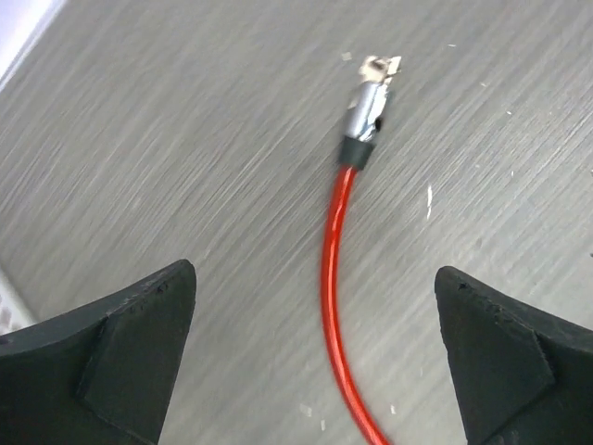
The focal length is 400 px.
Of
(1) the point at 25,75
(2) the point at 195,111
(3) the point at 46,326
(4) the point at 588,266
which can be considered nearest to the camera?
(3) the point at 46,326

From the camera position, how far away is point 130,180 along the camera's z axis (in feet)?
1.08

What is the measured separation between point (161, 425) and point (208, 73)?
26.3 centimetres

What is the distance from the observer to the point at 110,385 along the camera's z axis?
0.09 metres

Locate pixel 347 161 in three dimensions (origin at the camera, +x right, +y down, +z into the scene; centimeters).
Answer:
(3.7, -4.3, 28.2)

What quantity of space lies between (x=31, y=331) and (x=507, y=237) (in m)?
0.28

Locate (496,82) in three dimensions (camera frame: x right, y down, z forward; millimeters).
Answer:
(140, -98, 271)

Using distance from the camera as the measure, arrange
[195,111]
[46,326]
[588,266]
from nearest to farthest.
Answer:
[46,326], [588,266], [195,111]

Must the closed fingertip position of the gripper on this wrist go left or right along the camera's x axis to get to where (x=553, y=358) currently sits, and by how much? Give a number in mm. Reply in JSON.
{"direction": "right", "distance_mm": 41}

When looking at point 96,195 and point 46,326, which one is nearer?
point 46,326

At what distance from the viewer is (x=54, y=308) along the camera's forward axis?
348 mm

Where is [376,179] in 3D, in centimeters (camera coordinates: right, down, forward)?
(5.9, -3.1, 29.0)

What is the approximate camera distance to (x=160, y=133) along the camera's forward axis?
0.32 metres

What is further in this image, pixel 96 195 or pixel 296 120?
pixel 96 195

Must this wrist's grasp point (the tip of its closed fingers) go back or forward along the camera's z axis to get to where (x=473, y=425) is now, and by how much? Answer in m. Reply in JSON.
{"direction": "back", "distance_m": 0.040}

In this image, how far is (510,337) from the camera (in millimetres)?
87

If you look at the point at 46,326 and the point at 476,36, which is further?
the point at 476,36

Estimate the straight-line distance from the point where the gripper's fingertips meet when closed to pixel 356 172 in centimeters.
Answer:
15.3

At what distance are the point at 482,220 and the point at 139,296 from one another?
243 millimetres

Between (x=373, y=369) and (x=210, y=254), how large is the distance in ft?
0.50

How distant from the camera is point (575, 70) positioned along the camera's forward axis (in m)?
0.26

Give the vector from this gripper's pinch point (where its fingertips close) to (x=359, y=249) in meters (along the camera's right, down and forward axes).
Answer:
(0.040, 0.001, 0.146)

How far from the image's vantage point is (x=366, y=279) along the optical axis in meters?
0.29

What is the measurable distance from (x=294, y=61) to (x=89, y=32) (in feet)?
0.57

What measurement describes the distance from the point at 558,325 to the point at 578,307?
0.23 meters

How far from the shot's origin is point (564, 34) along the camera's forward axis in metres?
0.26

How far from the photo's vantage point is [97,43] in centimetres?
33.1
